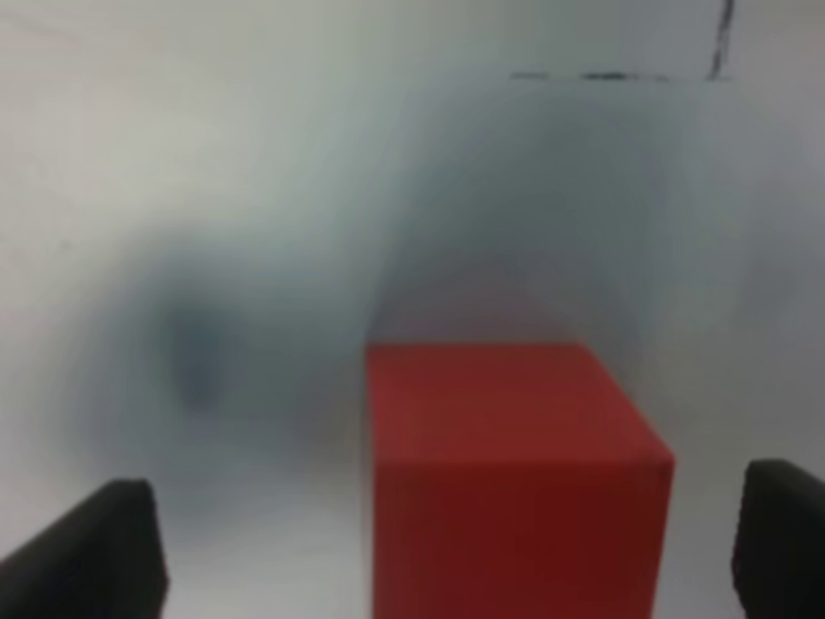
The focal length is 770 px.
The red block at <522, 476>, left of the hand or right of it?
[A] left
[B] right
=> B
